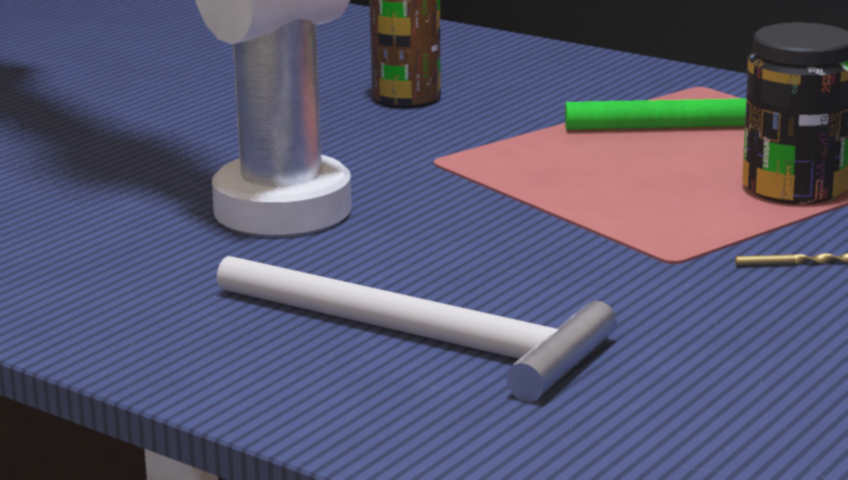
> depth check: the jar located at <797, 114> vs pixel <479, 120>, which is farther
Pixel <479, 120>, I'd say.
> depth check: pixel <379, 24> vs pixel <800, 37>, which is farther
Pixel <379, 24>, I'd say.
> depth check: the hammer located at <435, 321> vs pixel <449, 167>, which is farther
Pixel <449, 167>, I'd say.
> depth check: pixel <462, 5> vs pixel <817, 426>, which is farther
Pixel <462, 5>, I'd say.
> How far does pixel <809, 133> lie from the point of view of this shot?
It's 1.46 m away.
> Please give distance of the hammer located at <435, 321> from pixel <479, 120>.
They're about 0.49 m apart.
